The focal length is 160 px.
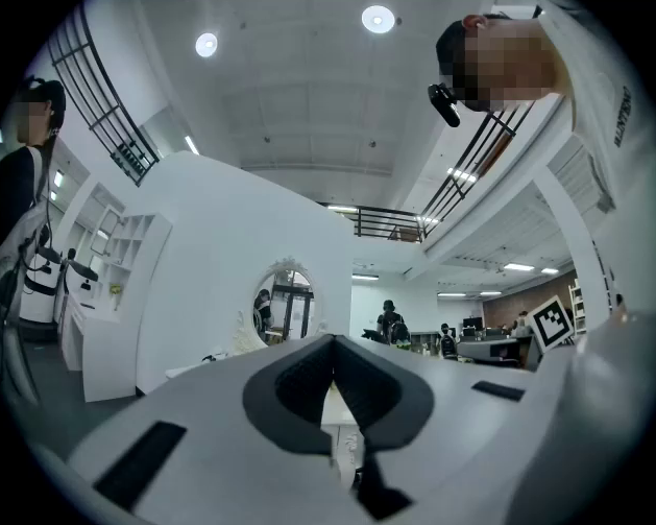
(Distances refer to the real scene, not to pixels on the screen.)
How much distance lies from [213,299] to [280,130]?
4.862 m

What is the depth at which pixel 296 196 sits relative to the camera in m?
1.478

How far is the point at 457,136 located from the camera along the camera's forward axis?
2.879 meters

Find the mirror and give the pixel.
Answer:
(285,304)

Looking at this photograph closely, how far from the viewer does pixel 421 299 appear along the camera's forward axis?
3931 mm

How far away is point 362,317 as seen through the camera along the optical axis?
368.3 cm

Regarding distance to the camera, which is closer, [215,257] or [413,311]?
[215,257]

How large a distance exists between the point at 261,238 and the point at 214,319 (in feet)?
2.450

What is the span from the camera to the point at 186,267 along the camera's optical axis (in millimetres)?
1176

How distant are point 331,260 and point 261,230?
668mm

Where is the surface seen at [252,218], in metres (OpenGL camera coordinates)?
(-0.696, 0.405, -1.354)

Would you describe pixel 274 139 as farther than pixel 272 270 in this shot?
Yes

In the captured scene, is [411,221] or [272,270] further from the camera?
[411,221]

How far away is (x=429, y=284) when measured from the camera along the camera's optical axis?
161.61 inches

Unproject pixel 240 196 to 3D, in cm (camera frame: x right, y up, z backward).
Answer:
(-92.5, 69.1, -146.9)

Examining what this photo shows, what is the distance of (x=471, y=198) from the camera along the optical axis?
188.1 centimetres

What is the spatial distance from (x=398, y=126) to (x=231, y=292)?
5.263m

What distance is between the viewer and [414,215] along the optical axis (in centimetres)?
348.4
